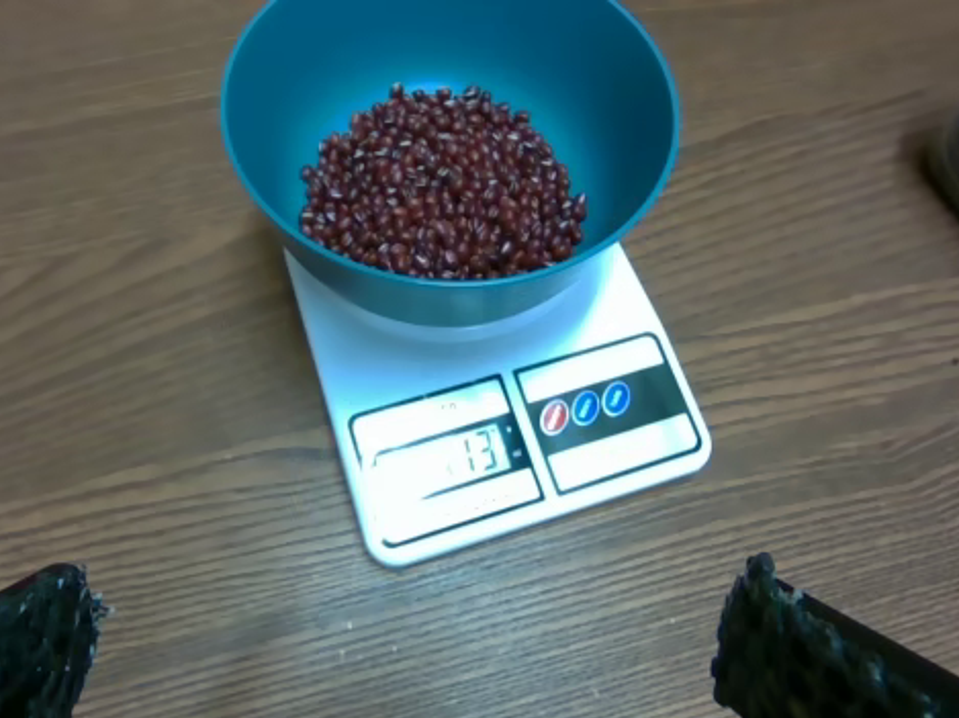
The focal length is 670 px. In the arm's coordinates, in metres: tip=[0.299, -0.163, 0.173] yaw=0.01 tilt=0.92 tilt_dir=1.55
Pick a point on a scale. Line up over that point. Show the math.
Scale: at (622, 442)
Spot straight below the gripper: (395, 663)
Offset right in the image ≈ 0.093 m
Offset up in the image ≈ 0.085 m
Image right, in the arm's axes = (cos(yaw), sin(yaw)) = (cos(0.01), sin(0.01)) = (1.000, 0.010)
Image up, in the arm's axes = (-sin(yaw), cos(yaw)) = (-0.010, 1.000)
Move = offset right × image right + offset up × image up = 0.093 × (1.000, 0.010) + 0.085 × (-0.010, 1.000) = (0.092, 0.086) m
Target = tip + move = (0.299, -0.163) + (0.092, 0.086) = (0.391, -0.077) m
Length of the move = √(0.092² + 0.086²) = 0.126 m
Lined up before the move (within 0.02 m)? 0.126 ≥ 0.02, so no
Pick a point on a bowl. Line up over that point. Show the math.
Bowl: at (254, 123)
Spot straight below the gripper: (395, 663)
Offset right in the image ≈ -0.060 m
Offset up in the image ≈ 0.185 m
Image right, in the arm's axes = (cos(yaw), sin(yaw)) = (cos(0.01), sin(0.01)) = (1.000, 0.010)
Image up, in the arm's axes = (-sin(yaw), cos(yaw)) = (-0.010, 1.000)
Move = offset right × image right + offset up × image up = -0.060 × (1.000, 0.010) + 0.185 × (-0.010, 1.000) = (-0.062, 0.184) m
Target = tip + move = (0.299, -0.163) + (-0.062, 0.184) = (0.237, 0.021) m
Length of the move = √((-0.062)² + 0.184²) = 0.194 m
Lined up before the move (within 0.02 m)? 0.194 ≥ 0.02, so no
